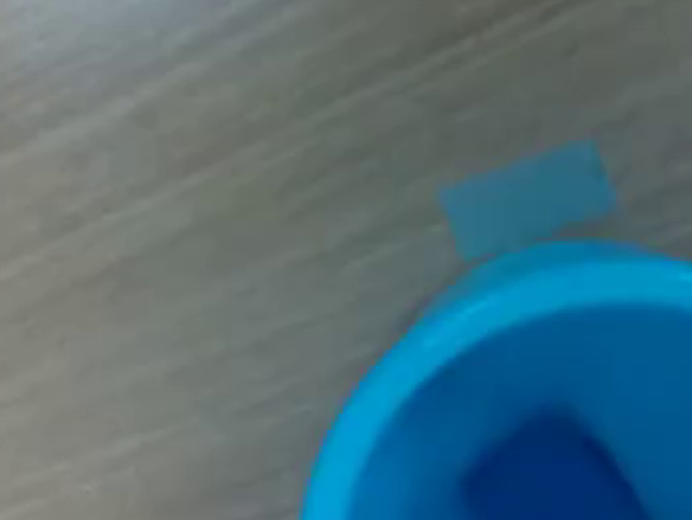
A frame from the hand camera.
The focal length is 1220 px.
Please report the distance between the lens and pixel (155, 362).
265 millimetres.
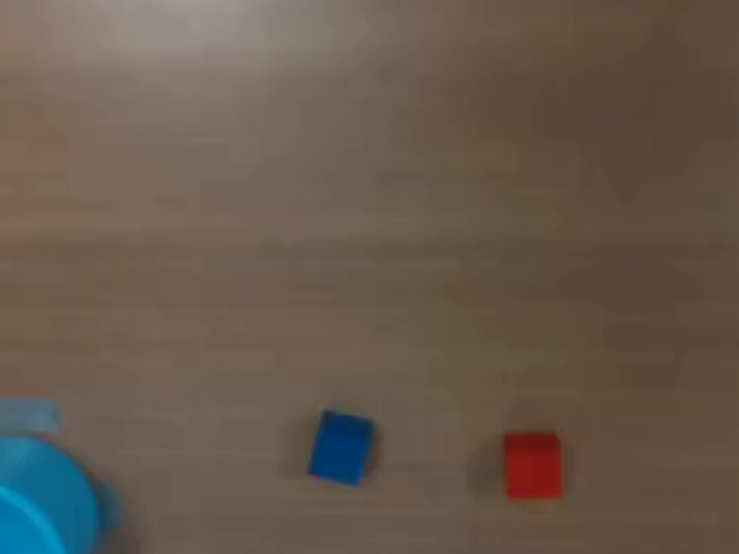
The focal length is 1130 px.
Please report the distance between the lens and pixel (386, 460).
557 millimetres.
